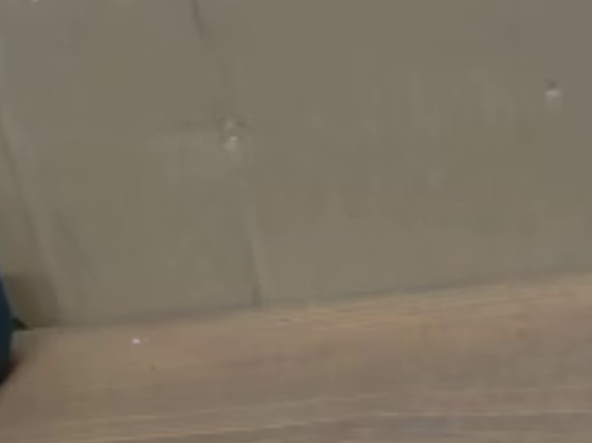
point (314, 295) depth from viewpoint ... 0.65 m
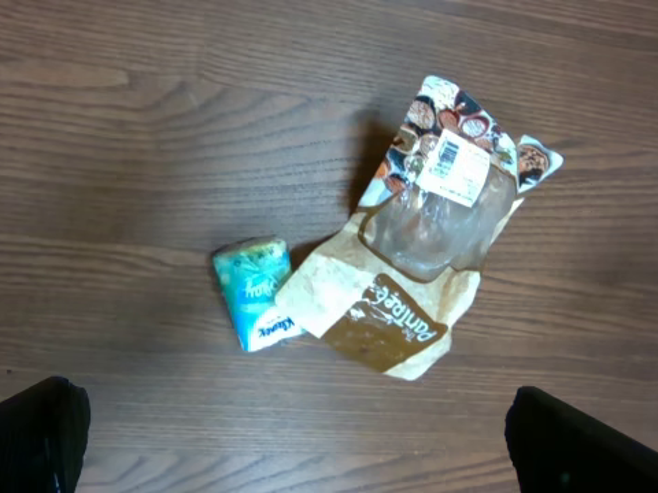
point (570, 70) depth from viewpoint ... 0.39 m
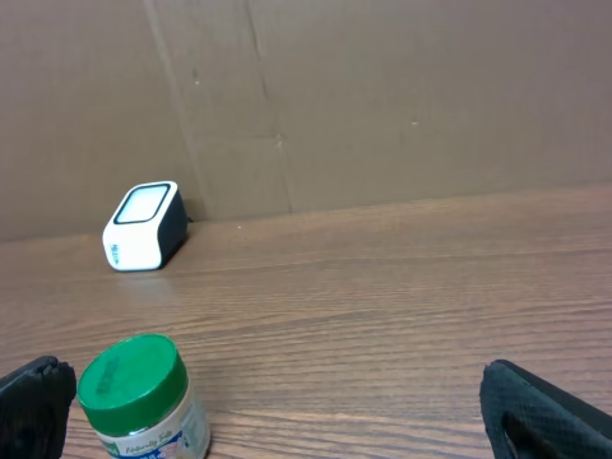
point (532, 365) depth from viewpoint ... 0.32 m
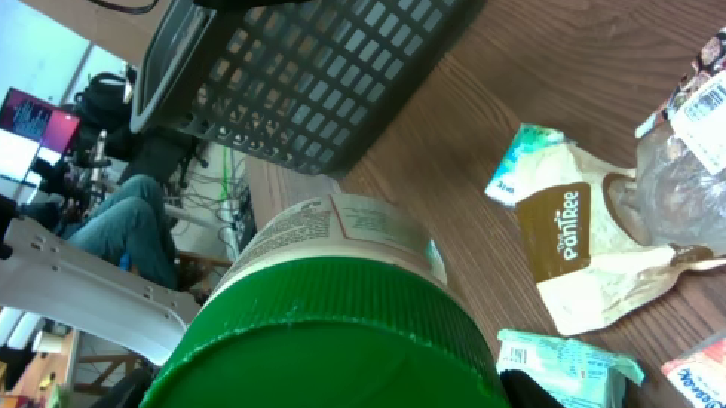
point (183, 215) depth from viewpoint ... 3.07 m
